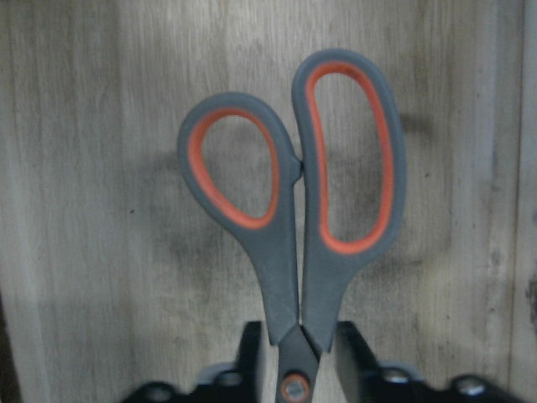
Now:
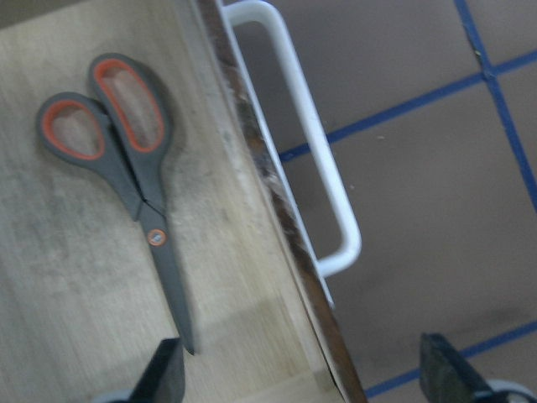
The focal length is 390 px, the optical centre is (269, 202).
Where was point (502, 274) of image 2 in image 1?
out of view
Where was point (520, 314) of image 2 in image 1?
out of view
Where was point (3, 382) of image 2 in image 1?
out of view
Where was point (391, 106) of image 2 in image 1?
out of view
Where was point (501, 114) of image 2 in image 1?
out of view
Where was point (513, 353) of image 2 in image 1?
out of view
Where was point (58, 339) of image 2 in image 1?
hidden
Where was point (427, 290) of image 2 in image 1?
out of view
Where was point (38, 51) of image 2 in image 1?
[251, 25]
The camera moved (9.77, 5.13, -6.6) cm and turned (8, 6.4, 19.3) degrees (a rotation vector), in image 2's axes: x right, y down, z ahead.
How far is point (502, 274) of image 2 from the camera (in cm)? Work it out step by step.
Match in image 1: out of view, so can't triangulate
Depth ≈ 36.6 cm
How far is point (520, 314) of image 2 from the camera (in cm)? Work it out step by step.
Match in image 1: out of view, so can't triangulate
Depth ≈ 36.7 cm
